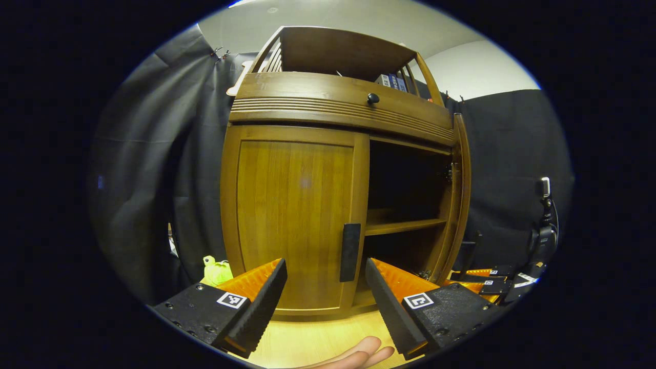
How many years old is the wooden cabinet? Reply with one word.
Unknown

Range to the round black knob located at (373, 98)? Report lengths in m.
0.280 m

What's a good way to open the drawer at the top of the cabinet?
Grip its knob firmly and pull it straight out, slowly and gently.

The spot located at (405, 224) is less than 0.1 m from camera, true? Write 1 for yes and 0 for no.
0

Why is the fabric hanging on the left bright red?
It's black, not red.

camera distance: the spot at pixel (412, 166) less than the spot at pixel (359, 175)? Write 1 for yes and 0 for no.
0

